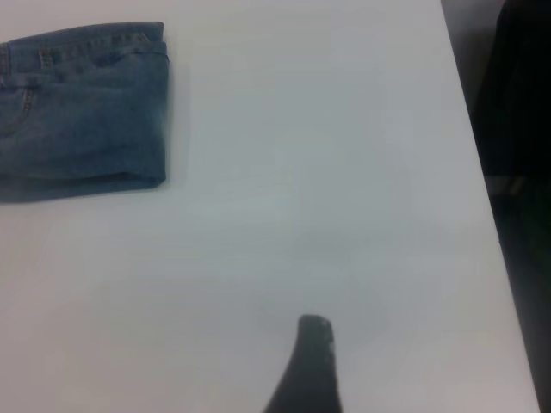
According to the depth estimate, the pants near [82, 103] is 20.9 inches from the camera.
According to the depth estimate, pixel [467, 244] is 18.4 inches from the camera.
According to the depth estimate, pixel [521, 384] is 15.9 inches from the camera.
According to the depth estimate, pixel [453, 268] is 17.9 inches from the camera.
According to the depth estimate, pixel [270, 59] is 23.7 inches from the camera.
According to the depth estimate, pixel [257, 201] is 19.5 inches from the camera.
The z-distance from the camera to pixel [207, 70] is 23.4 inches.
